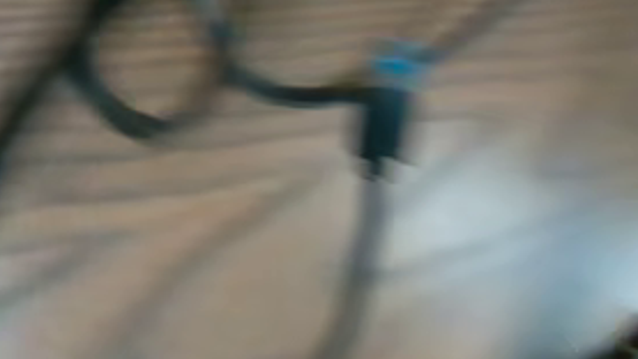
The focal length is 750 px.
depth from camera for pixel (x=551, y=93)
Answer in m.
Approximately 0.358 metres
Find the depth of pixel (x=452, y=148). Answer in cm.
Approximately 30.9 centimetres
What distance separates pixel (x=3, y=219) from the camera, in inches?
Approximately 6.8 inches
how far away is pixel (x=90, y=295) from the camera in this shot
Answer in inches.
Approximately 7.9 inches
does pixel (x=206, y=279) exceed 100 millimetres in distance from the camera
Yes
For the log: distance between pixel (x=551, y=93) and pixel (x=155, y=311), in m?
Approximately 0.223 metres
